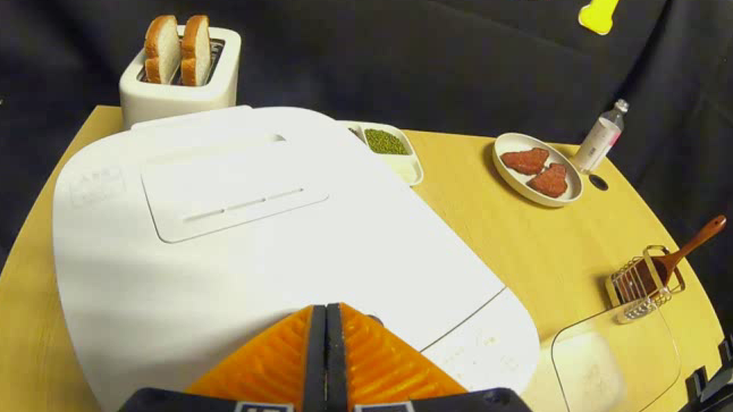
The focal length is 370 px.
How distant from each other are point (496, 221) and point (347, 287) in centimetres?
41.4

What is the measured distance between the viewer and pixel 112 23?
1.310 ft

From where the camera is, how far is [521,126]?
83.0cm

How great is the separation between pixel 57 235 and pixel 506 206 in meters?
0.582

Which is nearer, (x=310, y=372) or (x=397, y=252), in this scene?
(x=310, y=372)

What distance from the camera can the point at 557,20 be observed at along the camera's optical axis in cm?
60.5

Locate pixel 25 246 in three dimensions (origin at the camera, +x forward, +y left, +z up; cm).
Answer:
(28.7, 39.5, -8.1)

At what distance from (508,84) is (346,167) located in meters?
0.628

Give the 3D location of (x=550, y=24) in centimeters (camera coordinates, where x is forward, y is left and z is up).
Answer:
(60.9, -41.1, 41.0)

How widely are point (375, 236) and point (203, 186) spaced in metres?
0.106

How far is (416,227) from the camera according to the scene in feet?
0.725

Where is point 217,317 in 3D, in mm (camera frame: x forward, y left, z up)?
(150, 65, -60)

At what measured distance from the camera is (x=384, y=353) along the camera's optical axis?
12.0 cm

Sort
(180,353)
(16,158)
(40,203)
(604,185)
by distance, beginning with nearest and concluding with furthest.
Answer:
1. (180,353)
2. (40,203)
3. (16,158)
4. (604,185)

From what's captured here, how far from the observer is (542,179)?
2.099 feet

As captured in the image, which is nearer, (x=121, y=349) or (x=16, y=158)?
(x=121, y=349)

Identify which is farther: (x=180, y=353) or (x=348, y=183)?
(x=348, y=183)

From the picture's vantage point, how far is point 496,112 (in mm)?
771

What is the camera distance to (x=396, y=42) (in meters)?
0.568

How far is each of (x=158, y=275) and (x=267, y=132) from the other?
146mm

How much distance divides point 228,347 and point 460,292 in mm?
123

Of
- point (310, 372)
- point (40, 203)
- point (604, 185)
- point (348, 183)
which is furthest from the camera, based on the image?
point (604, 185)

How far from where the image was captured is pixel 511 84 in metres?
0.714
